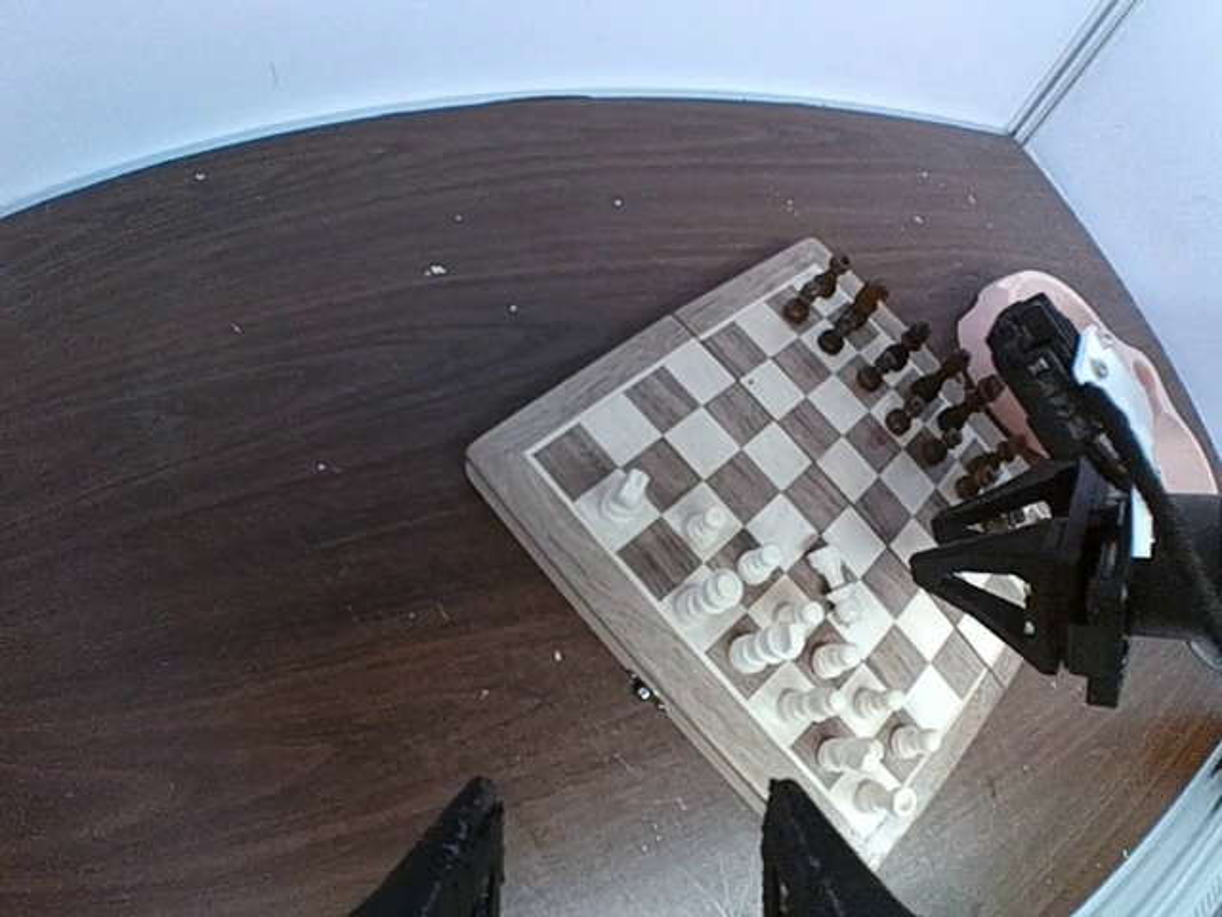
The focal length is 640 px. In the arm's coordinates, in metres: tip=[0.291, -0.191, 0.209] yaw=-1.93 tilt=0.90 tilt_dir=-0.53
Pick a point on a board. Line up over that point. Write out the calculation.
Board: pixel (722, 402)
Where the gripper would land: (539, 783)
Error right in the image ≈ 0.084 m
Error up in the image ≈ 0.194 m
Image right, in the arm's axes = (cos(yaw), sin(yaw)) = (cos(-1.93), sin(-1.93)) = (-0.352, -0.936)
Image up, in the arm's axes = (-sin(yaw), cos(yaw)) = (0.936, -0.352)
Move = error right × image right + error up × image up = 0.084 × (-0.352, -0.936) + 0.194 × (0.936, -0.352) = (0.152, -0.147) m
New position = tip + move = (0.291, -0.191) + (0.152, -0.147) = (0.443, -0.338) m
Length of the move = √(0.152² + (-0.147)²) = 0.211 m
Lined up to begin with (within 0.02 m)? 0.211 ≥ 0.02, so no
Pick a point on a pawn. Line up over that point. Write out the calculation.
Pawn: pixel (875, 801)
Where the gripper would land: (539, 783)
Error right in the image ≈ 0.156 m
Error up in the image ≈ -0.013 m
Image right, in the arm's axes = (cos(yaw), sin(yaw)) = (cos(-1.93), sin(-1.93)) = (-0.352, -0.936)
Image up, in the arm's axes = (-sin(yaw), cos(yaw)) = (0.936, -0.352)
Move = error right × image right + error up × image up = 0.156 × (-0.352, -0.936) + (-0.013) × (0.936, -0.352) = (-0.067, -0.141) m
New position = tip + move = (0.291, -0.191) + (-0.067, -0.141) = (0.224, -0.332) m
Length of the move = √((-0.067)² + (-0.141)²) = 0.156 m
Lined up to begin with (within 0.02 m)? 0.156 ≥ 0.02, so no
